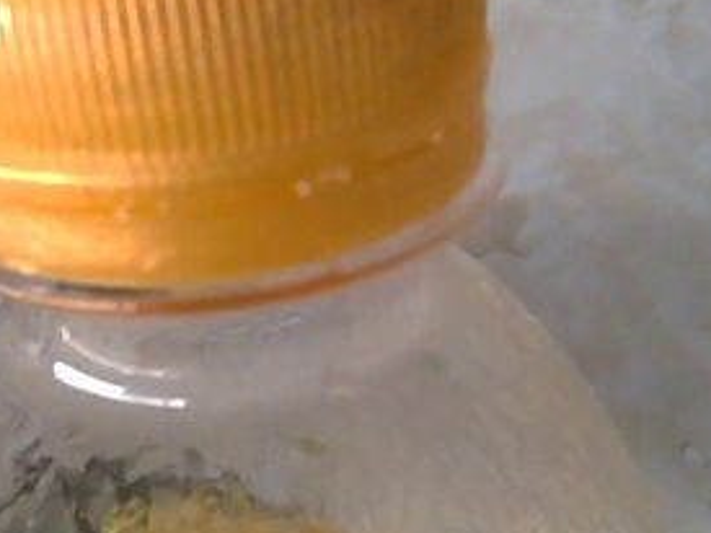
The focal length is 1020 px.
**What is the depth value of point (704, 135)? Tell me briefly.**
It's 0.379 metres away.

**I want the depth gap: how far behind point (345, 451) is point (663, 226)? Tell me briefly.**
About 0.306 metres.

**Who's closer to the camera, point (549, 316) or point (420, 260)? Tell me briefly.**
Point (420, 260) is in front.

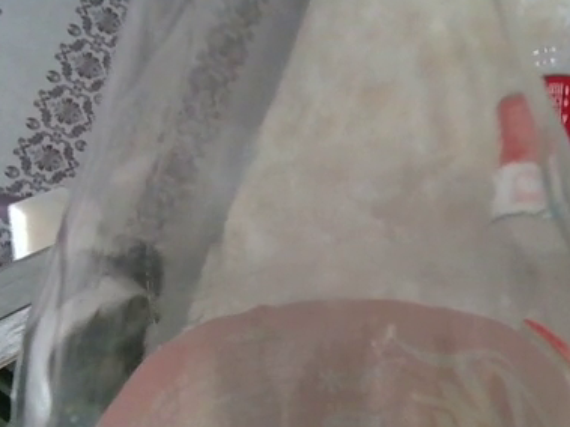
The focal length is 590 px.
**What is the depth value of point (59, 118)? Tell me briefly.**
It's 0.721 metres away.

**I want the depth gap: how far behind point (516, 12) is point (56, 54)? Tell me briefly.**
About 0.230 metres.

**Who's closer to the camera, point (84, 110) or point (2, 334)? Tell me briefly.**
Point (2, 334) is in front.

